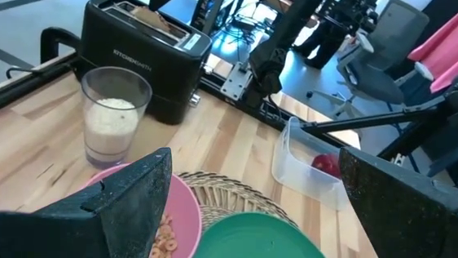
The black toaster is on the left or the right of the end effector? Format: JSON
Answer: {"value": "left"}
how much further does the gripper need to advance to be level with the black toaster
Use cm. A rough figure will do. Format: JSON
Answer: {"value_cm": 36}
